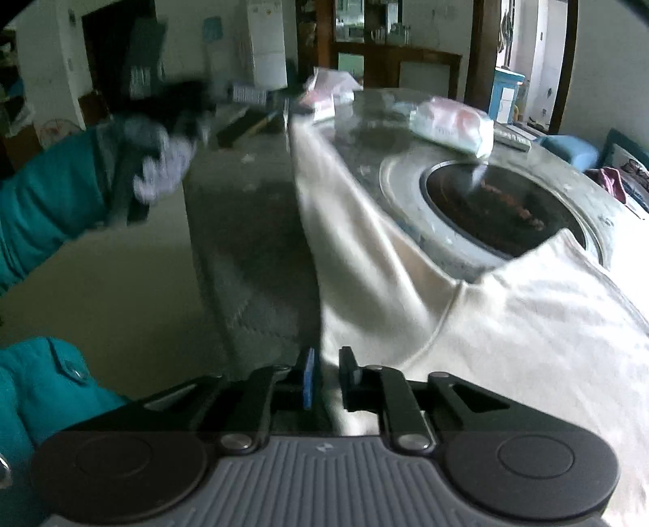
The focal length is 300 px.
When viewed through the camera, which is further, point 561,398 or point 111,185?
point 111,185

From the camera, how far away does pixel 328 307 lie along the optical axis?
0.208m

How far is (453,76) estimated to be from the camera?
1.891 meters

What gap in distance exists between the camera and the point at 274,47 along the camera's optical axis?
3131mm

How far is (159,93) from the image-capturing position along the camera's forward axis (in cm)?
16.5

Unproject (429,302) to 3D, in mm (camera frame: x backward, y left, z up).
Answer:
(-203, -74, -14)

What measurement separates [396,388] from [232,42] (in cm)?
469.0

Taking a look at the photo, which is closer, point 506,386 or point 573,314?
point 506,386

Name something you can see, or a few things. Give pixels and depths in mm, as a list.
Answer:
- dark round hotplate (499,202): 321 mm
- tissue pack (450,125): 393 mm

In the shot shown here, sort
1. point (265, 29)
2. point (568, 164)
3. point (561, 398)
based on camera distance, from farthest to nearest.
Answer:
point (265, 29), point (568, 164), point (561, 398)

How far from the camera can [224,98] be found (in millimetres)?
185

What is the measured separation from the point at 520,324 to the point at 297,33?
5100mm

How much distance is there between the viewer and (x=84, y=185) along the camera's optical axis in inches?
7.36

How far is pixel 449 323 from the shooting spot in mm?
188

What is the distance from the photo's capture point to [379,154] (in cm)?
40.0

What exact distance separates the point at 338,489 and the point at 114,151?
0.893 ft

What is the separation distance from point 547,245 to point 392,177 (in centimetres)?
20.2

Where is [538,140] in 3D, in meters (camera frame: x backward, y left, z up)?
(-0.961, -0.936, 0.620)
